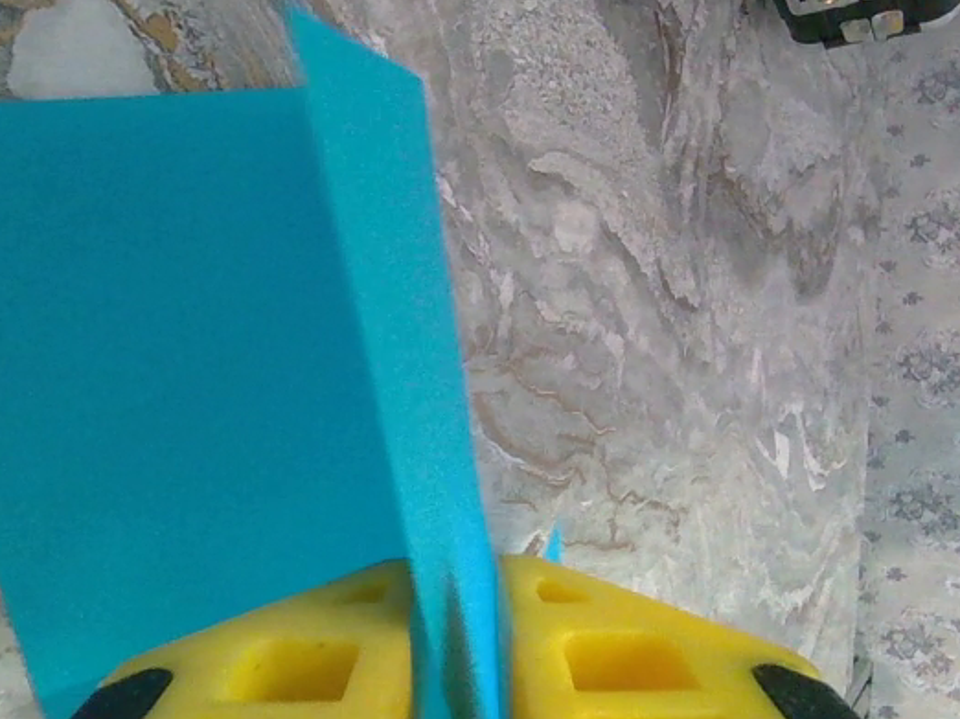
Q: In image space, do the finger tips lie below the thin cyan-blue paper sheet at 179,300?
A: Yes.
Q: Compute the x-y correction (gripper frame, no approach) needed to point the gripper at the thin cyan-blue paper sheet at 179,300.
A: The in-plane displacement from the gripper axis to the thin cyan-blue paper sheet at 179,300 amounts to 0.041 meters left and 0.029 meters up.
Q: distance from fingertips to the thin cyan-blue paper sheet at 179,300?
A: About 0.057 meters from the thin cyan-blue paper sheet at 179,300.
